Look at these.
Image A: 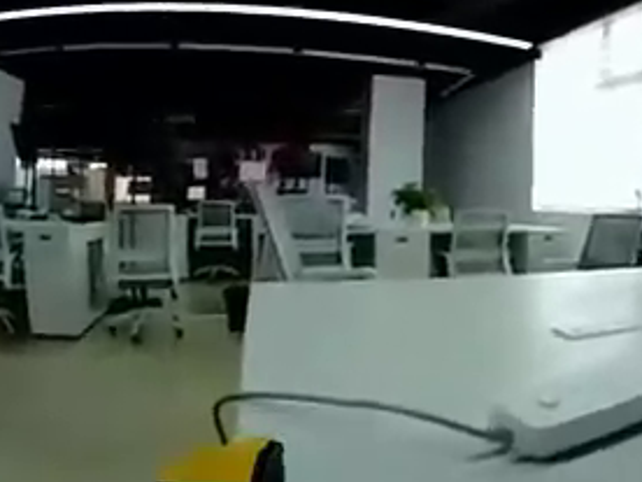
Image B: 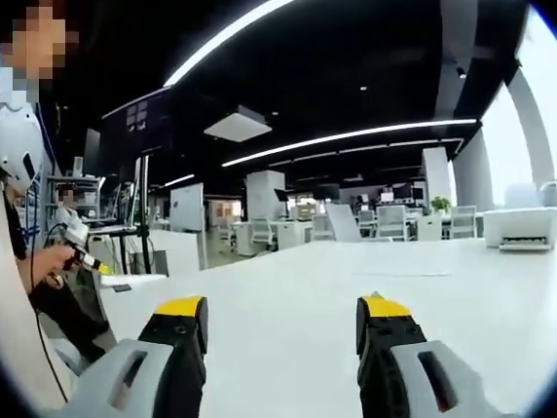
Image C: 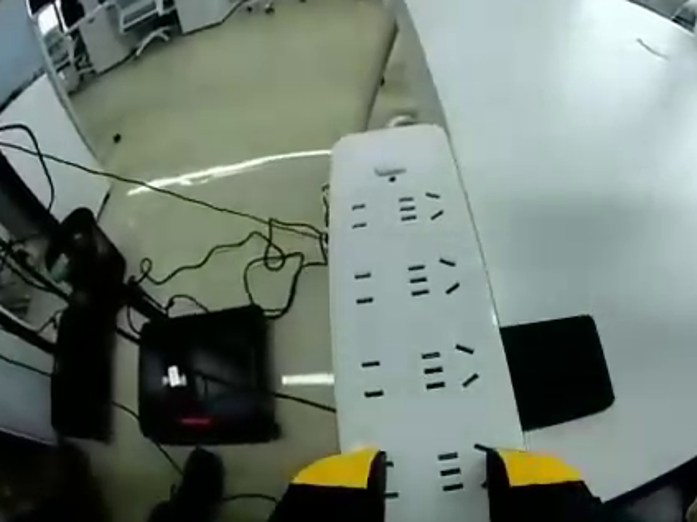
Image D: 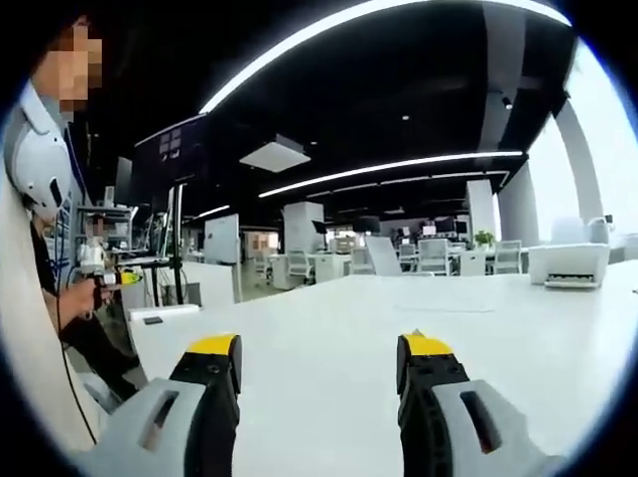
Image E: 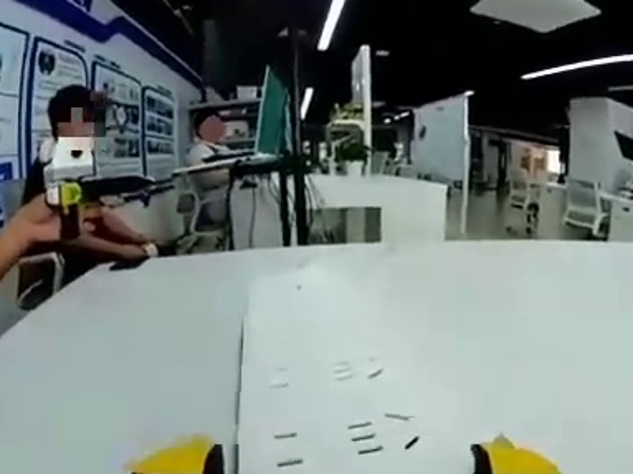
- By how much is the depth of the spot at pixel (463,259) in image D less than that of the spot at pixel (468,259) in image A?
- 0.87 metres.
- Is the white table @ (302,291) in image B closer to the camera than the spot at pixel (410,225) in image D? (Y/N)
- Y.
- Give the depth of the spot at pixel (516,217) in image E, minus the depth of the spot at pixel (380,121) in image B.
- 0.88 metres.
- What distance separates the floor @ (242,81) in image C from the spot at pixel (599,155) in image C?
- Around 2.03 metres.
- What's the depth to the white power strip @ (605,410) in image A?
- Around 0.31 metres.
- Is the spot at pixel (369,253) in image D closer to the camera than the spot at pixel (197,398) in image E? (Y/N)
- N.
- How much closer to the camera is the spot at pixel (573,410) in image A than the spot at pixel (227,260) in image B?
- 3.79 metres.
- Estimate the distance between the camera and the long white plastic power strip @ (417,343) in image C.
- Around 0.14 metres.
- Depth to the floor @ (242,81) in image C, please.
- Around 1.78 metres.
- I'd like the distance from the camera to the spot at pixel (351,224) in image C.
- Around 0.18 metres.
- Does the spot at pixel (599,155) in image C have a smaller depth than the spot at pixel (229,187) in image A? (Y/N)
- Y.
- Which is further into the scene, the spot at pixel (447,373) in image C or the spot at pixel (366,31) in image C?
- The spot at pixel (366,31) in image C.
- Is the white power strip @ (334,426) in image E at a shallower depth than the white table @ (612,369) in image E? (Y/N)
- Y.
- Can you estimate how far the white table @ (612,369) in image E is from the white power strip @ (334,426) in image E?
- Around 0.21 metres.
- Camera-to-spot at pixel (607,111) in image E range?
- Around 4.19 metres.
